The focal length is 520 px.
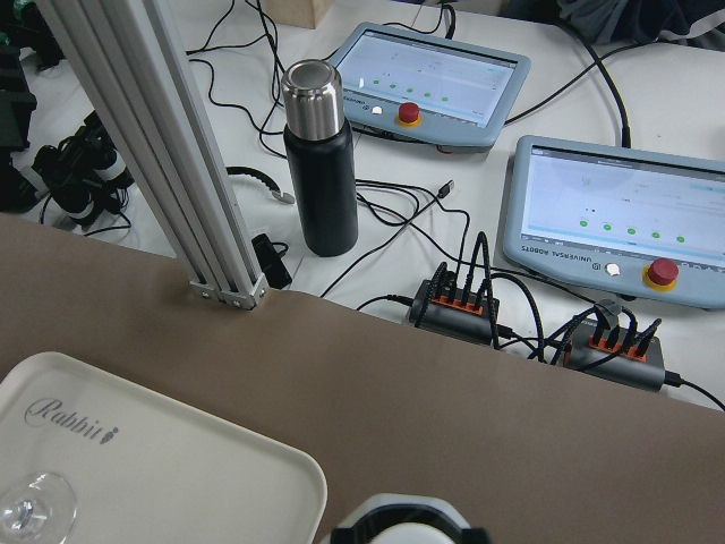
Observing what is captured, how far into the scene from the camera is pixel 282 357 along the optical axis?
47.9 cm

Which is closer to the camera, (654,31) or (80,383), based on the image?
(80,383)

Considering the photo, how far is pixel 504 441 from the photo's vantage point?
43.3cm

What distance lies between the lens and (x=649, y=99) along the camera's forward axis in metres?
0.808

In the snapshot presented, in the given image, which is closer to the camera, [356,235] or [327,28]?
[356,235]

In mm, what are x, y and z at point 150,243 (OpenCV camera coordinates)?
(-280, -36, 687)

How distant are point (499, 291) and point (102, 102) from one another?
46.3cm

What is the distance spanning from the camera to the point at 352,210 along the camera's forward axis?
0.620 m

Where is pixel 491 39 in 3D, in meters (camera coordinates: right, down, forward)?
(0.219, -0.399, 0.903)

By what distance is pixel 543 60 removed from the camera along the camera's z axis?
86.8 centimetres

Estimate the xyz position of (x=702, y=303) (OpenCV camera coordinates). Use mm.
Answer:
(380, 37, 585)

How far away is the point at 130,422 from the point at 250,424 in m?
0.104

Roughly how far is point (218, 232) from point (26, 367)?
9.21 inches

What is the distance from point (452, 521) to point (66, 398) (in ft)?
1.387

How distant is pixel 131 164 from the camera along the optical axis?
0.366m

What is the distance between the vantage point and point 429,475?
1.379 ft

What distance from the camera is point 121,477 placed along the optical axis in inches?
16.71

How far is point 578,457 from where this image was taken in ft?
1.393

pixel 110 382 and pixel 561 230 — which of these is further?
pixel 561 230

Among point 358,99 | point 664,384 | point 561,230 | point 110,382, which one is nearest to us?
point 110,382

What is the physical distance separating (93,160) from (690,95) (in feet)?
2.833

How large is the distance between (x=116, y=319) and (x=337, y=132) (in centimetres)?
28.2

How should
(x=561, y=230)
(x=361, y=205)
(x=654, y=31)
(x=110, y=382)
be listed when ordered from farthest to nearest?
(x=654, y=31) > (x=361, y=205) > (x=561, y=230) > (x=110, y=382)
